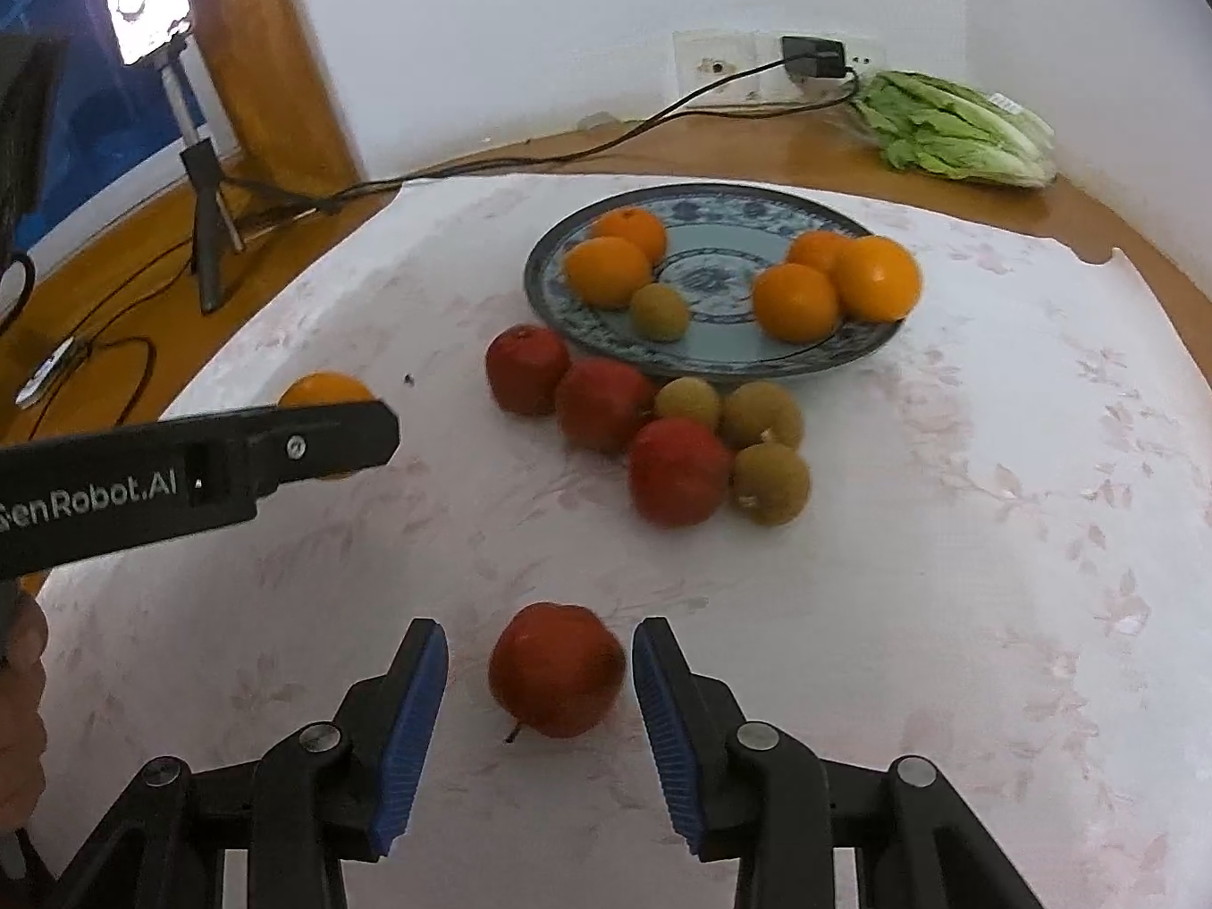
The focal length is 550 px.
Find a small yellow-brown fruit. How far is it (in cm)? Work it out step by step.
Location: (767, 482)
Edge pixels: (771, 443), (771, 526)
Size in the image = 526 - 443 = 83 px
Physical size ~ 2.4 cm
Distance = focal length * physical size / size in the image = 550 * 2.4 / 83 = 15.9 cm
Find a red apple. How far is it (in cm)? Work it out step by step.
Location: (603, 397)
Edge pixels: (574, 445), (627, 366)
Size in the image = sqrt((627 - 574)**2 + (445 - 366)**2) = 95 px
Physical size ~ 3.2 cm
Distance = focal length * physical size / size in the image = 550 * 3.2 / 95 = 18.5 cm
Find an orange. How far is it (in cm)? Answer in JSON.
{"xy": [877, 276], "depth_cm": 16.4}
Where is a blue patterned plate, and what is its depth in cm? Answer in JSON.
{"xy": [728, 231], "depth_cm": 26.3}
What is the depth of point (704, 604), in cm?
14.9
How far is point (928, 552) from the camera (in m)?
0.141
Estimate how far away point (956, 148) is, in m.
0.289
